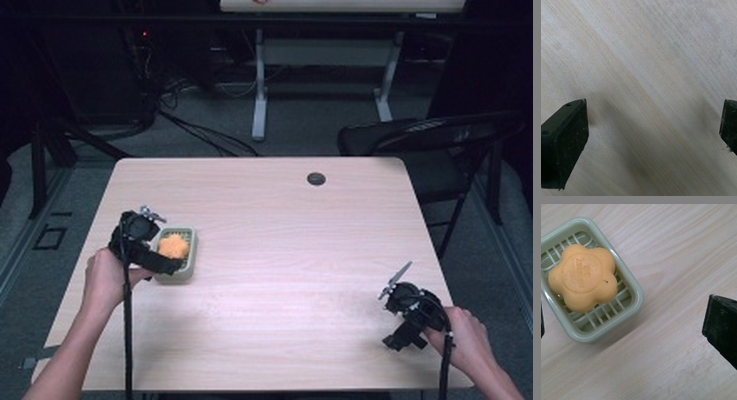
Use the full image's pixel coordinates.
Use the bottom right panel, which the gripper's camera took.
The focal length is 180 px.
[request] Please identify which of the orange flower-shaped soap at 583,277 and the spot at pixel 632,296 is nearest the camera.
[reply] The orange flower-shaped soap at 583,277
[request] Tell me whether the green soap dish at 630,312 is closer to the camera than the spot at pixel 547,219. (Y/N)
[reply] Y
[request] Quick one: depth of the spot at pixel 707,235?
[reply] Approx. 233 mm
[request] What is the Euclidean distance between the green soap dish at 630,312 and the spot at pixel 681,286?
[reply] Approx. 78 mm
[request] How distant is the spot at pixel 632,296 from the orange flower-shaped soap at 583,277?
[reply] Approx. 53 mm
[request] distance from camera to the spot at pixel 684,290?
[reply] Approx. 216 mm
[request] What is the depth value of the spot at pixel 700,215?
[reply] Approx. 237 mm
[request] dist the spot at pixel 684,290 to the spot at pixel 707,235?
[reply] Approx. 77 mm
